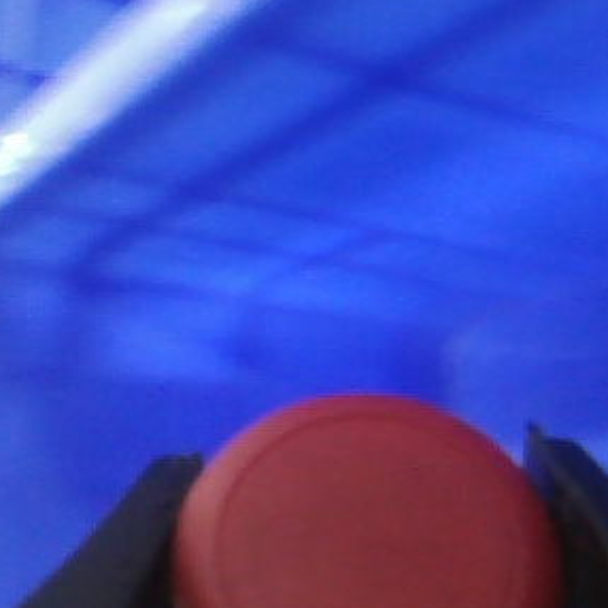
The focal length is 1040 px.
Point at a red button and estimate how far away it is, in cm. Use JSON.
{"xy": [366, 583], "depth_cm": 9.1}
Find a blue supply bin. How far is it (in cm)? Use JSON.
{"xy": [589, 105], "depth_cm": 18.8}
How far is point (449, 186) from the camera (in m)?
0.22
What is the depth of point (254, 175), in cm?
21.6
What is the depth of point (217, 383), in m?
0.29
